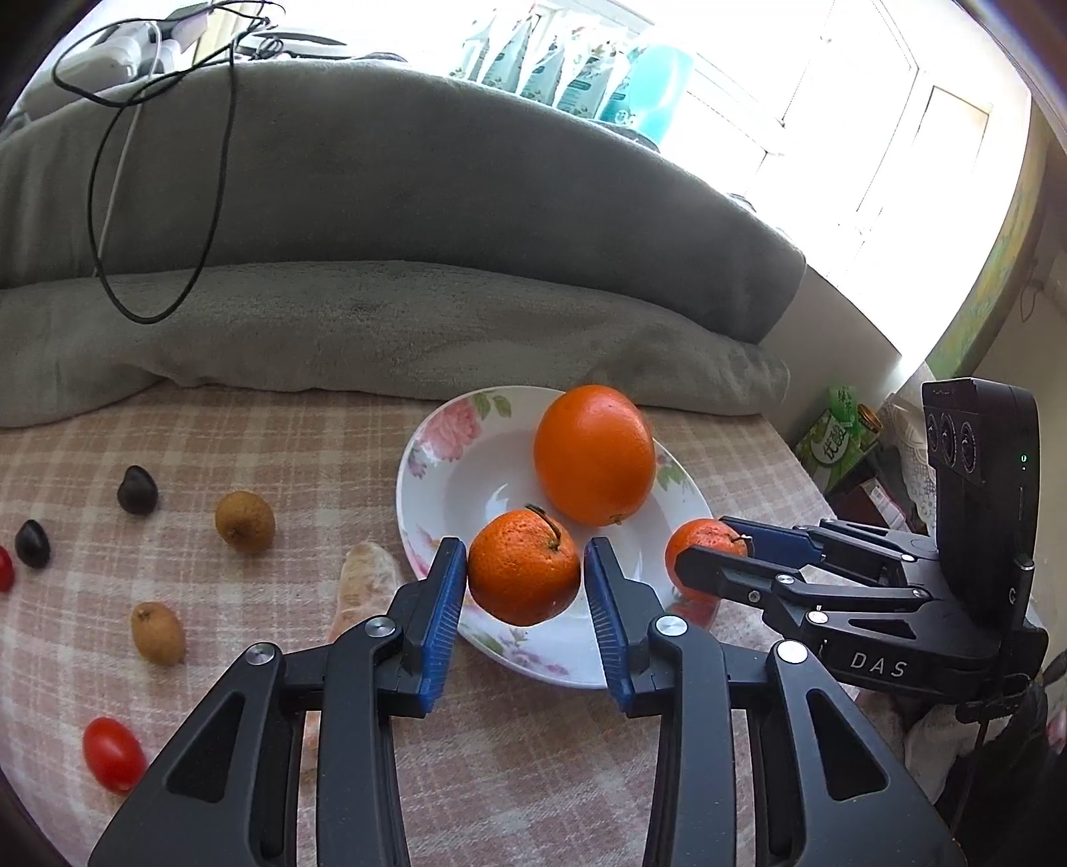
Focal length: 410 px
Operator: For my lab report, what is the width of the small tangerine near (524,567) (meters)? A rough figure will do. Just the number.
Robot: 0.03
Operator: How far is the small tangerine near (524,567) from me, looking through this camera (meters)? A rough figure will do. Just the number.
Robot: 0.11
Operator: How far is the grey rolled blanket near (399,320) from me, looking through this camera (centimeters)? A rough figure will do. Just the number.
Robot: 23
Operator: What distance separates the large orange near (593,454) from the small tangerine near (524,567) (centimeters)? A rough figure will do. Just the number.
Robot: 10
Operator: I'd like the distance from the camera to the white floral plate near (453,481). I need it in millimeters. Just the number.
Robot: 204
